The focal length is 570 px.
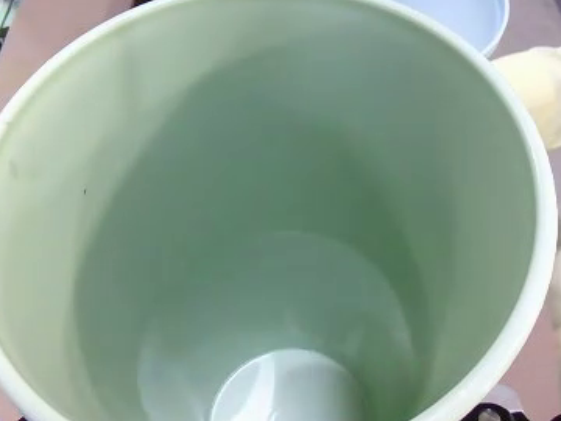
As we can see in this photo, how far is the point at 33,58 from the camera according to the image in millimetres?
581

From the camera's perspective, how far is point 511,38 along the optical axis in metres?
2.024

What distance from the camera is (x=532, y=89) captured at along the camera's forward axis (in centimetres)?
47.5

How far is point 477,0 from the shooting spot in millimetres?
263

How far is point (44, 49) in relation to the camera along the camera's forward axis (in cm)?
58.9
